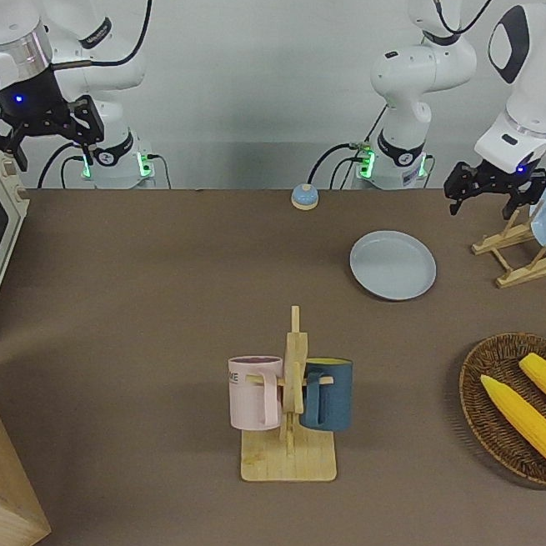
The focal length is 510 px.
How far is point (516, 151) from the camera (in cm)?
69.6
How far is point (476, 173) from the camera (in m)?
0.810
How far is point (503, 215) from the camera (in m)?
0.888
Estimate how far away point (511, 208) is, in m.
0.863
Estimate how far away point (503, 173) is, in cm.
77.0
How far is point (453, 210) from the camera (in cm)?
87.7
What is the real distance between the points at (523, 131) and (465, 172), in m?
0.118
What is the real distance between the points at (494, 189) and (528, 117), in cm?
16.2
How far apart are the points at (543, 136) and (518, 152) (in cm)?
4.0
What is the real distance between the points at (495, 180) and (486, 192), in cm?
2.8
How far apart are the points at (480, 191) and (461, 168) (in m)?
0.053
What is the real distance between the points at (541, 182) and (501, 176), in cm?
8.3
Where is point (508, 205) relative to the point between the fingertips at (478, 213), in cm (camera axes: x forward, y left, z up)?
-1.7, -4.4, 1.2
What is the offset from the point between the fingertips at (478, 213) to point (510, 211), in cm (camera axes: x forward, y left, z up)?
-2.7, -4.4, 0.1
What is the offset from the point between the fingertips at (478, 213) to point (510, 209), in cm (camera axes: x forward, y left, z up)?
-2.8, -4.3, 0.3
